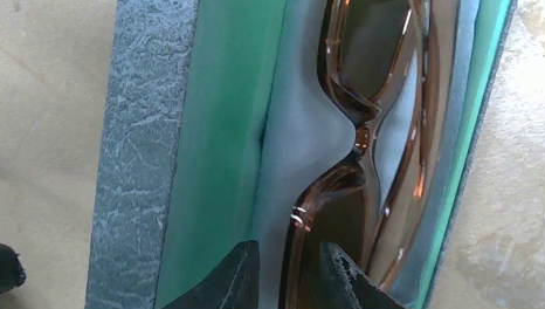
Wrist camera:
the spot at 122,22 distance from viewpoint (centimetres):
9.6
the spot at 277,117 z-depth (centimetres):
15.2
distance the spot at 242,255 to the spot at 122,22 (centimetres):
6.2
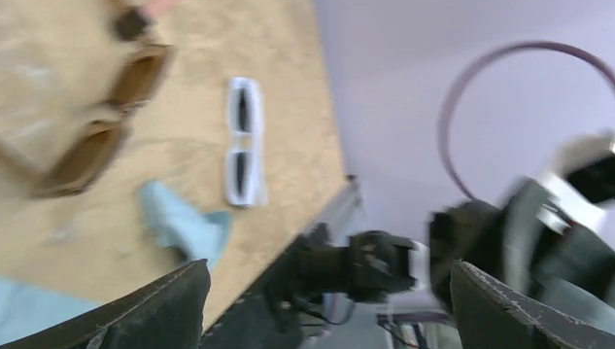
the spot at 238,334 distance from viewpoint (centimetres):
43.3
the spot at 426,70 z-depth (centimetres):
70.8
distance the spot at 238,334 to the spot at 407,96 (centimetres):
49.5
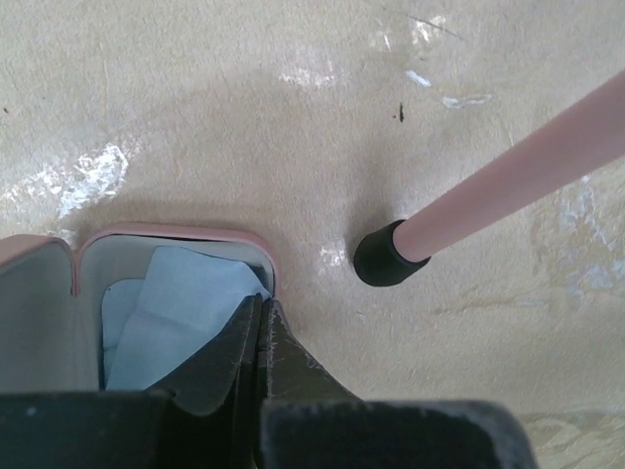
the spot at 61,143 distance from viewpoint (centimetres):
14.3
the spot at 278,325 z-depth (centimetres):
11.3
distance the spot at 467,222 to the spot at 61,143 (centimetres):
13.2
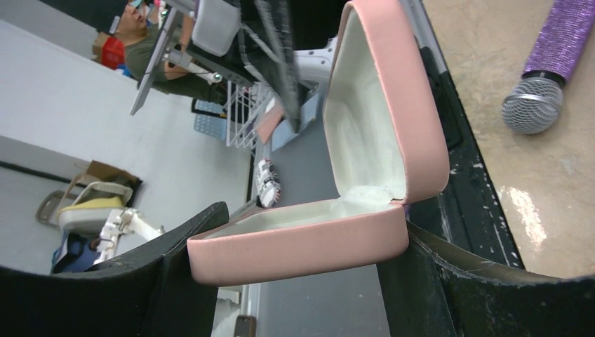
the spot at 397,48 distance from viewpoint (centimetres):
8.7
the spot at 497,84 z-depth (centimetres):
38.5
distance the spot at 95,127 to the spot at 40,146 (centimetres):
37.5
